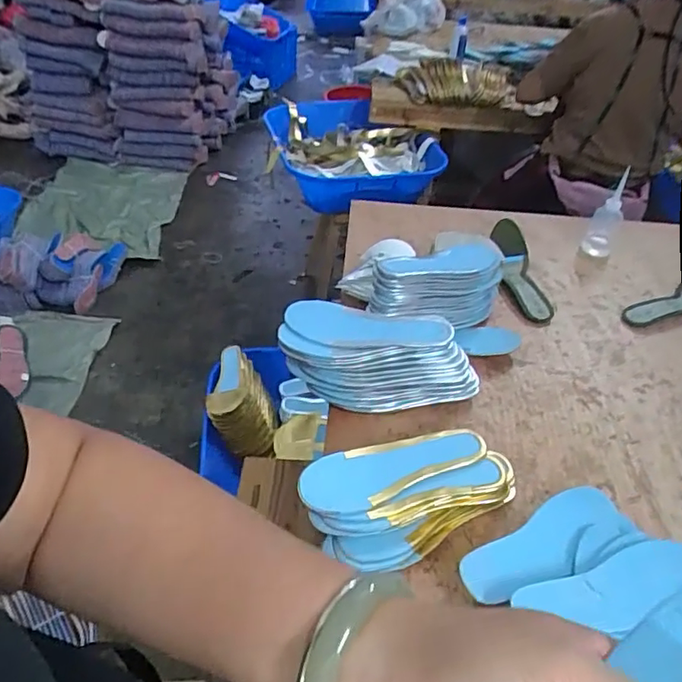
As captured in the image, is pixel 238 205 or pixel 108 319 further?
pixel 238 205

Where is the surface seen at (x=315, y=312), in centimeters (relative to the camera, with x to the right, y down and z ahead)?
(-3.9, -4.4, 88.2)

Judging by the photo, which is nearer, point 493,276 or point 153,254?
point 493,276

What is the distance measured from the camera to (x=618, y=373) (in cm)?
98.1

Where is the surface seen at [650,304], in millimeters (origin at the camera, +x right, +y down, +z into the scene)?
(597, -71, 1105)

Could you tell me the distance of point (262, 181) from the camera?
283.7 centimetres

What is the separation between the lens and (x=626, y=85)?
4.857ft

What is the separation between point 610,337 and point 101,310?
173.3 centimetres

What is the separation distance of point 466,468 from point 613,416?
33.0 cm

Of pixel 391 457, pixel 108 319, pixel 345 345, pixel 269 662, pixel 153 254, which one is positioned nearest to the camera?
pixel 269 662

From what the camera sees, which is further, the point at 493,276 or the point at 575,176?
the point at 575,176

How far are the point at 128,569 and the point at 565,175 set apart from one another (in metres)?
1.68

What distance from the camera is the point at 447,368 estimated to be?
828 millimetres

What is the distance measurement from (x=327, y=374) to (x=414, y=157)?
125.4 cm

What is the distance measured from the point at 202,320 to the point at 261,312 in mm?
221

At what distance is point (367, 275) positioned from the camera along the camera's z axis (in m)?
1.07

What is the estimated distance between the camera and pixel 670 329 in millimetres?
1064

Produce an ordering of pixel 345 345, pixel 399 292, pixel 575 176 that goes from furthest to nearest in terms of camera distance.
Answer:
pixel 575 176
pixel 399 292
pixel 345 345

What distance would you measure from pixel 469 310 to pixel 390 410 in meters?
0.26

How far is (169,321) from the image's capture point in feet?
6.93

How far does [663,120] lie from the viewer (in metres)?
1.54

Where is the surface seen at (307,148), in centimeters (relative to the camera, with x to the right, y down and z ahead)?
(-11.8, -67.2, 200.2)

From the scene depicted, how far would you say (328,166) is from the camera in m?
1.89
